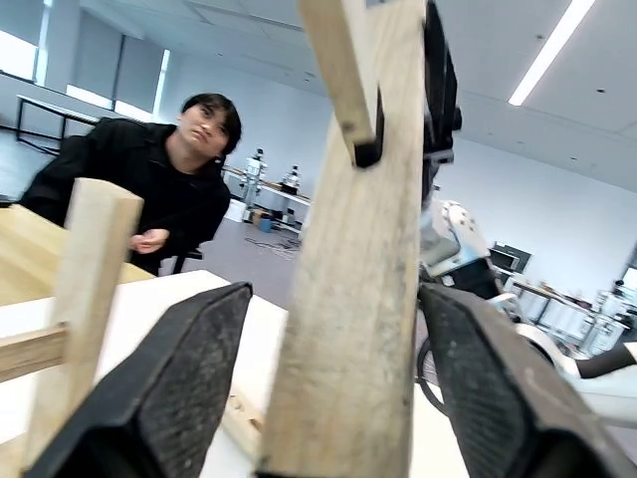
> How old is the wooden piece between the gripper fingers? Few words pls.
Can't tell from a photo
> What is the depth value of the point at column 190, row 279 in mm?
666
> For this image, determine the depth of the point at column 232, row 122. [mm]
993
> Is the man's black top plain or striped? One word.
Plain
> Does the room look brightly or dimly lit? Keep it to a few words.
Brightly lit
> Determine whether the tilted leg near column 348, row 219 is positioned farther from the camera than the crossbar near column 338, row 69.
yes
